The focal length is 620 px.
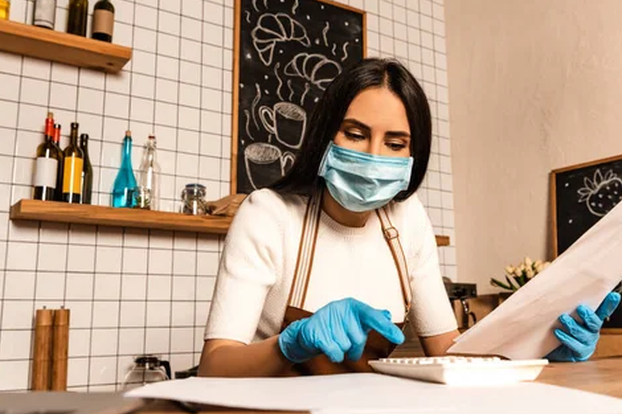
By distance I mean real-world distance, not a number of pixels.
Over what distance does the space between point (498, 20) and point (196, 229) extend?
1744 millimetres

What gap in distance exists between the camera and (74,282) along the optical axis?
81.8 inches

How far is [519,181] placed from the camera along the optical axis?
2.69 metres

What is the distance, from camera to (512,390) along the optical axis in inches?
22.8

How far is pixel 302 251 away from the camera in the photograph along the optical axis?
53.4 inches

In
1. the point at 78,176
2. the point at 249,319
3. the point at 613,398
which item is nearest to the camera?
the point at 613,398

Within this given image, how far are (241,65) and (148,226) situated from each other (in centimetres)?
80

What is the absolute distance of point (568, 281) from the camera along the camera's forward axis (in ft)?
3.30

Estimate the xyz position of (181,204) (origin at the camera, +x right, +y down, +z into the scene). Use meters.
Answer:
(-0.48, -0.01, 2.30)

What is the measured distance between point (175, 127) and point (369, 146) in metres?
1.19

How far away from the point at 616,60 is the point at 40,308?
2239 millimetres

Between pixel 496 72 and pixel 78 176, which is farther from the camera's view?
pixel 496 72

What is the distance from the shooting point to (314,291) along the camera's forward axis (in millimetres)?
1362

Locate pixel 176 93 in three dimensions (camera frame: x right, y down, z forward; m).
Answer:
(-0.52, -0.44, 2.37)

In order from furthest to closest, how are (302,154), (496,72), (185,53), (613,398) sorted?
(496,72), (185,53), (302,154), (613,398)

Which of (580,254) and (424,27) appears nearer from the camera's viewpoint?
(580,254)

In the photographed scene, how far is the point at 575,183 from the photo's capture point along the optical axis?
2.42 m

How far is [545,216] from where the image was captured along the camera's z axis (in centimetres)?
255

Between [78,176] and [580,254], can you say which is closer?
[580,254]

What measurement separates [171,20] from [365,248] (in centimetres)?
143

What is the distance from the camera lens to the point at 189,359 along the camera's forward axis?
226 centimetres

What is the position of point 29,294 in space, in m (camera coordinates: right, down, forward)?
(-0.91, 0.28, 2.00)

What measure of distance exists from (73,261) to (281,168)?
91 centimetres
